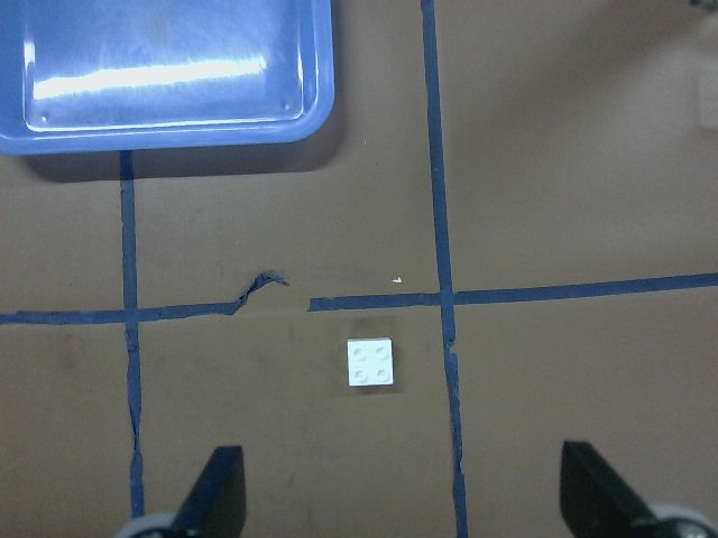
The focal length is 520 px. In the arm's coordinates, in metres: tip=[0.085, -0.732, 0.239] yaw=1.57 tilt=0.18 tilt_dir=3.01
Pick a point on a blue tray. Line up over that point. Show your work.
Blue tray: pixel (103, 75)
Going straight down, the gripper lands at: (373, 374)
Error right in the image ≈ -0.205 m
Error up in the image ≈ 0.231 m
Image right, in the arm's axes = (cos(yaw), sin(yaw)) = (cos(1.57), sin(1.57)) = (0.001, 1.000)
Image up, in the arm's axes = (-sin(yaw), cos(yaw)) = (-1.000, 0.001)
Move = error right × image right + error up × image up = -0.205 × (0.001, 1.000) + 0.231 × (-1.000, 0.001) = (-0.231, -0.205) m
Target = tip + move = (0.085, -0.732) + (-0.231, -0.205) = (-0.146, -0.937) m
Distance to move = √((-0.231)² + (-0.205)²) = 0.309 m
Lined up before the move (within 0.02 m)? 0.309 ≥ 0.02, so no
